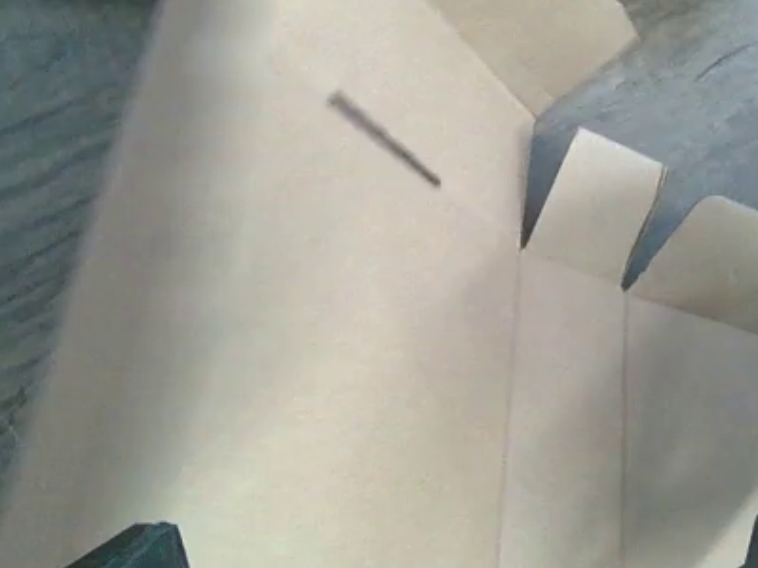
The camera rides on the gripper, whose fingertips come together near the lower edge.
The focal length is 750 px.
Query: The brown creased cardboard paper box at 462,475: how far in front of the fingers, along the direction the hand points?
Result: Around 15.0 cm to go.
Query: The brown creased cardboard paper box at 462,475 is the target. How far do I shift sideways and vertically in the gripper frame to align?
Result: Go 0.1 cm left and 10.5 cm down.
